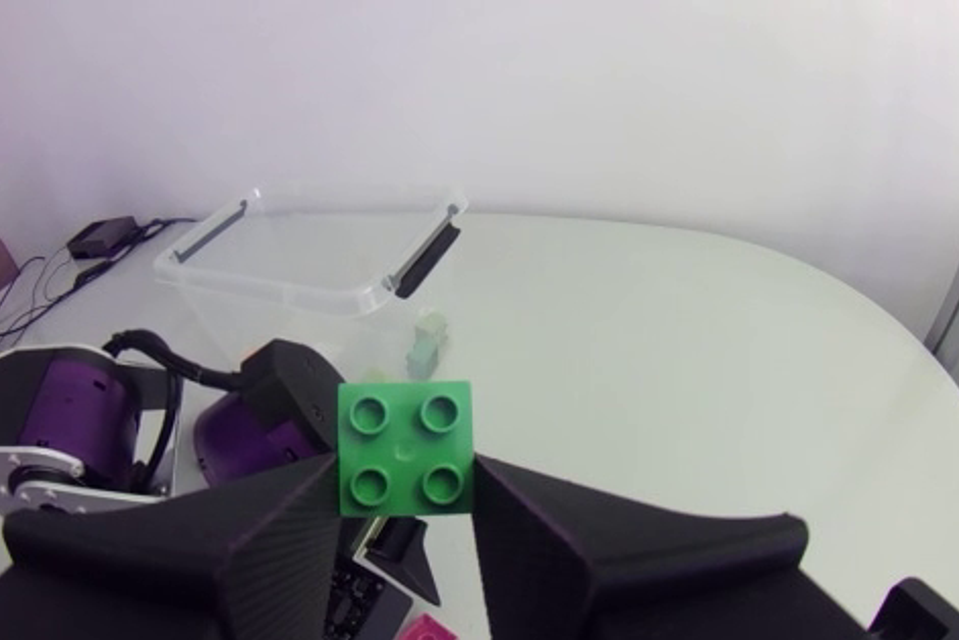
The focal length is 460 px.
- the green brick est. width: 3.3 cm
